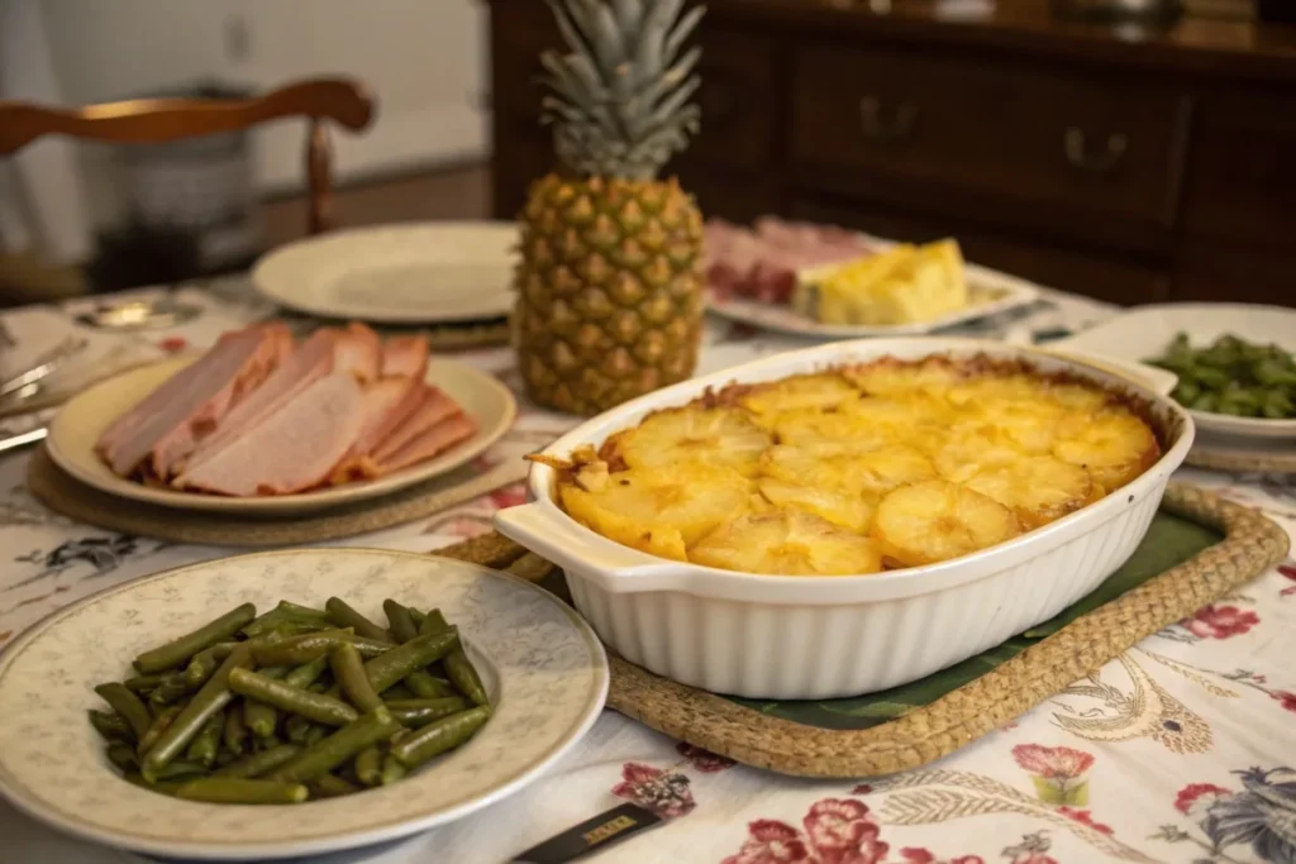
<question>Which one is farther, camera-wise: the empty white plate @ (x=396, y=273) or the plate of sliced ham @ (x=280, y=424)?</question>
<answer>empty white plate</answer>
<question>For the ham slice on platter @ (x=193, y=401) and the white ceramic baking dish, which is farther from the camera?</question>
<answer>ham slice on platter</answer>
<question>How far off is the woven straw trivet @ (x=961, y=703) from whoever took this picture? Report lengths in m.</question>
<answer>0.963</answer>
